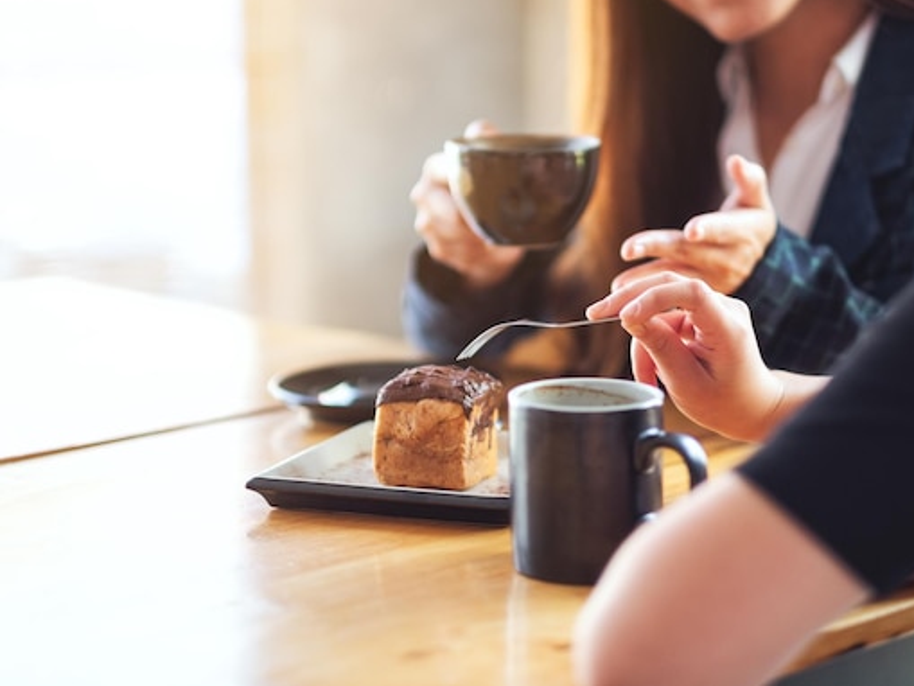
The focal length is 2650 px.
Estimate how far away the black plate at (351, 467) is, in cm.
134.6
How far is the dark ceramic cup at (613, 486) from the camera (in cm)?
124.6
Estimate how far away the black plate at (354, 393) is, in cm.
158.7
